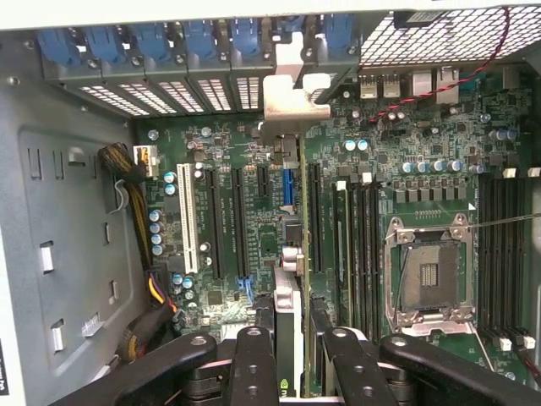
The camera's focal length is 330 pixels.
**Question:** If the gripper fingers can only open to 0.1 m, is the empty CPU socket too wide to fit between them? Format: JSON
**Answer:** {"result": false}

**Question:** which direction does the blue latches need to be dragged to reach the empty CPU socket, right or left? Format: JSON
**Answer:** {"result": "right"}

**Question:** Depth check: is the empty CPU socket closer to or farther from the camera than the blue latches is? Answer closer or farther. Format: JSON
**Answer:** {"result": "farther"}

